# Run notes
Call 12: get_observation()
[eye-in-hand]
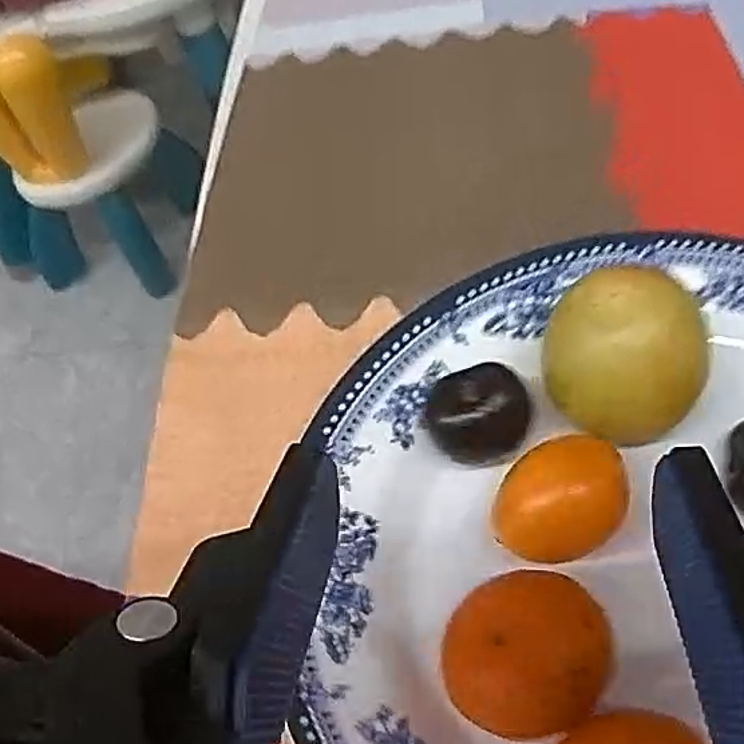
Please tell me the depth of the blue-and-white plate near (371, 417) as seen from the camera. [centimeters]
Maybe 23.9 centimeters.

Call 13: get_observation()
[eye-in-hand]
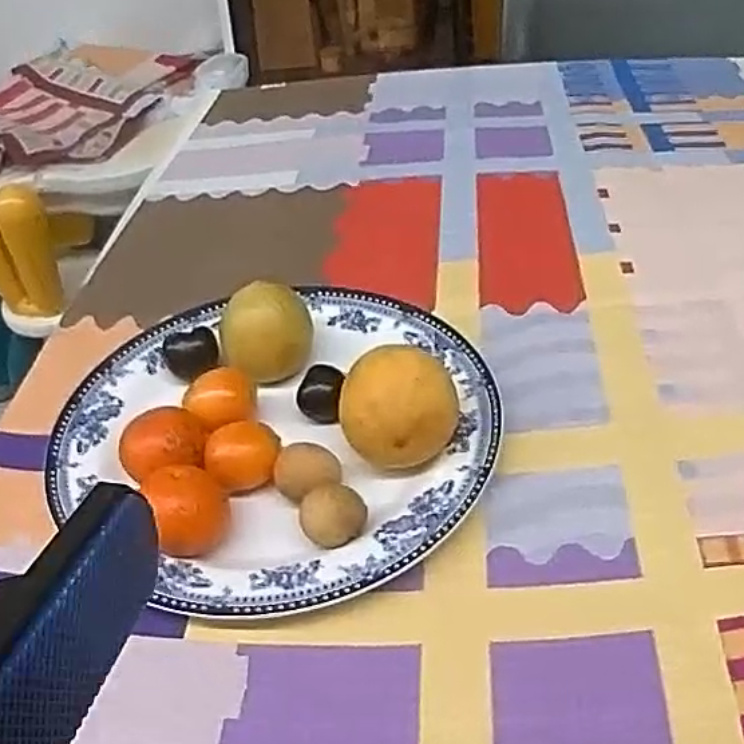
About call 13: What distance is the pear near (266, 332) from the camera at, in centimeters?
The pear near (266, 332) sits about 39.8 centimeters away.

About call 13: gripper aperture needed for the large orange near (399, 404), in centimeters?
I'd say 5.1 centimeters.

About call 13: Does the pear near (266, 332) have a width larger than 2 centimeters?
yes

